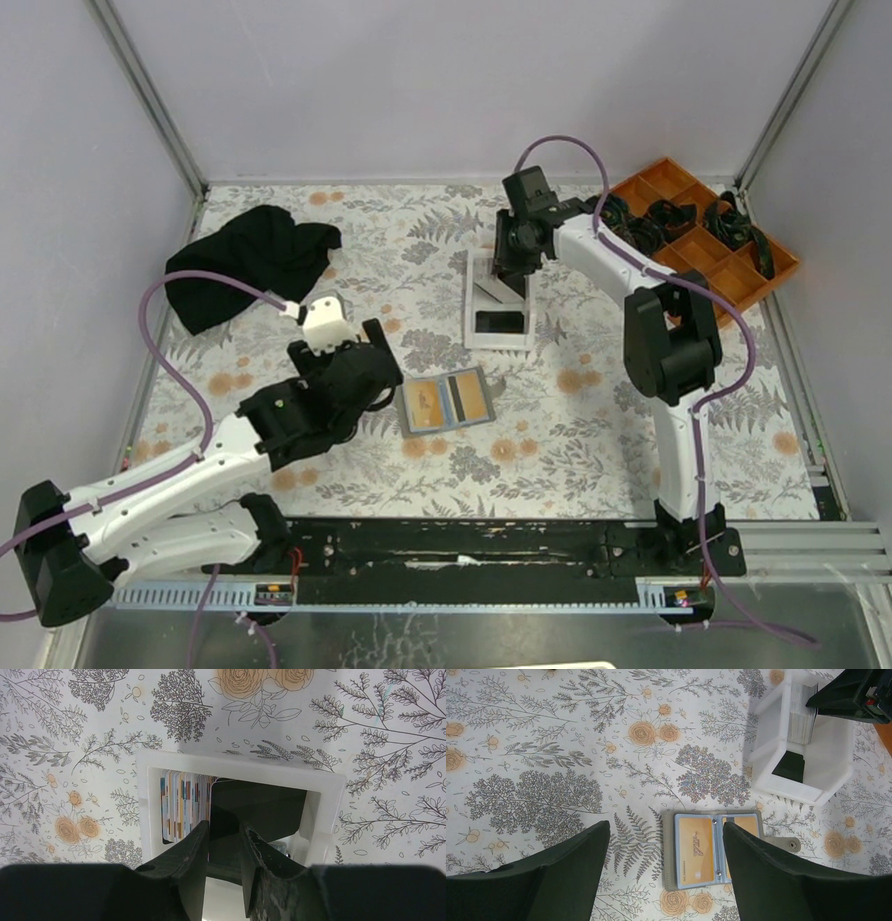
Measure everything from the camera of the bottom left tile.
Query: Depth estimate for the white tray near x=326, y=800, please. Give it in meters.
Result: 0.122 meters, roughly.
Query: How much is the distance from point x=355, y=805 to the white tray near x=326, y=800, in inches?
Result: About 3.3 inches apart.
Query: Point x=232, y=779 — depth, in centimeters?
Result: It's roughly 14.1 centimeters from the lens.
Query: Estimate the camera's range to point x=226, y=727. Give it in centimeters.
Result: Estimated at 19.5 centimeters.
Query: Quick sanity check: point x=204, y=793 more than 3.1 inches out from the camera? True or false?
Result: true
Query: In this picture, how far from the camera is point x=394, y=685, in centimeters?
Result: Roughly 15.4 centimeters.
